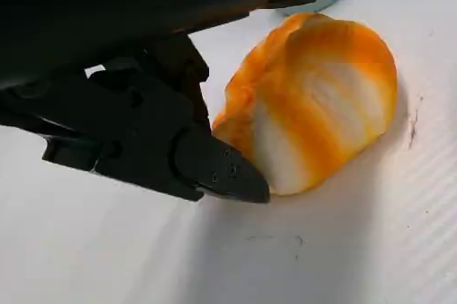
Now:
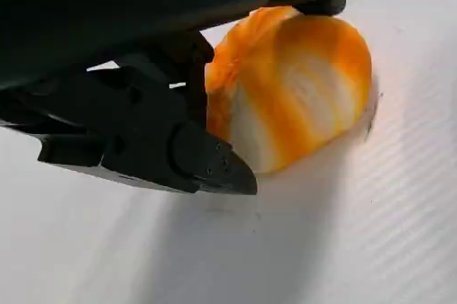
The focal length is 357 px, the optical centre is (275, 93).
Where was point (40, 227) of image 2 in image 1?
[69, 268]
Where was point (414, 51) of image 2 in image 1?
[450, 51]
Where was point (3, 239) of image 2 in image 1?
[32, 284]
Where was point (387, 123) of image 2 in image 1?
[430, 126]
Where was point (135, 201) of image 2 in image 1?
[165, 234]
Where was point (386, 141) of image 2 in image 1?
[432, 145]
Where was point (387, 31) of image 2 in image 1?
[417, 36]
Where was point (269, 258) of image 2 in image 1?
[312, 285]
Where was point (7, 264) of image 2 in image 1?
out of view
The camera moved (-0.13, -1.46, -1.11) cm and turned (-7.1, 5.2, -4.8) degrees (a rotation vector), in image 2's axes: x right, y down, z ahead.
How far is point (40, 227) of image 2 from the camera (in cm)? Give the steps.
Match in image 1: (69, 268)
Lens distortion: too large to triangulate
Depth ≈ 19.0 cm
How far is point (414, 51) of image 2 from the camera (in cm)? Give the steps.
Match in image 1: (450, 51)
Lens distortion: small
With the camera's turn undone = (450, 51) rotated by (7.1, -5.2, 4.8) degrees = (419, 21)
Disparity in y = 21 - 51 = -30 px
Pixels from centre = 21 - 93 = -72 px
Depth = (focal length * move down - pixels from centre * move ahead) / disparity = (357 * (-1.46) - (-72) * (-1.11)) / (-30) = (-521.22 - 79.92) / (-30) = -601.14 / (-30) = 20.0 cm
